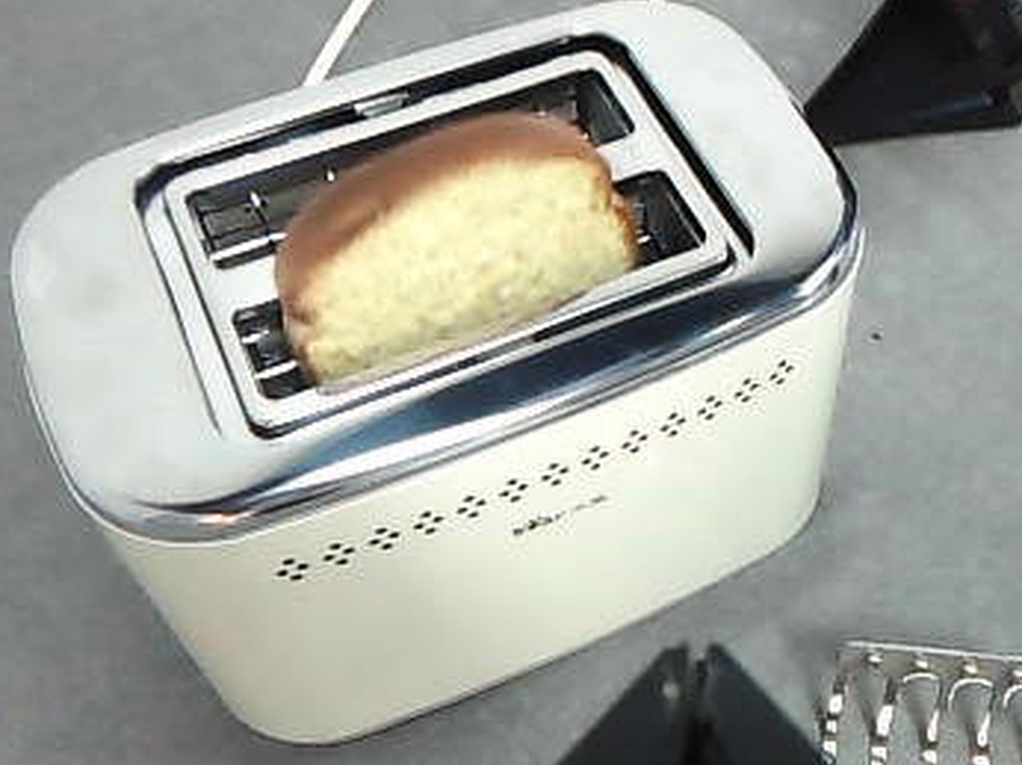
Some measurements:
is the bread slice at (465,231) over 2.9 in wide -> Nope.
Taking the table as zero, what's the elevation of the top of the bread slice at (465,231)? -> Approx. 8.6 in.
